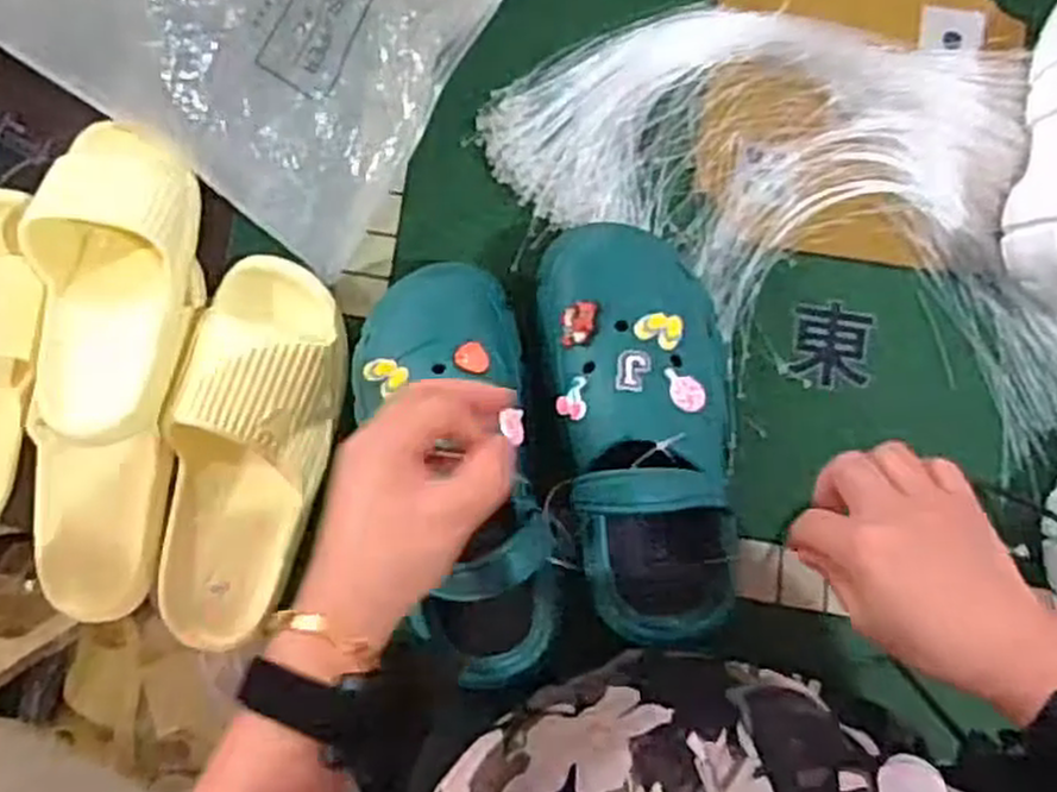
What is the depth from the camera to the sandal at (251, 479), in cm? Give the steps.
Edge pixels: (306, 269), (181, 643)
True size across the view ≈ 26.5 cm
Size in pixels = √((306 − 181)² + (643 − 269)²) = 394 px
Focal length ≈ 920 px
Depth = focal length × true size / size in pixels = 920 × 26.5 / 394 = 61.9 cm
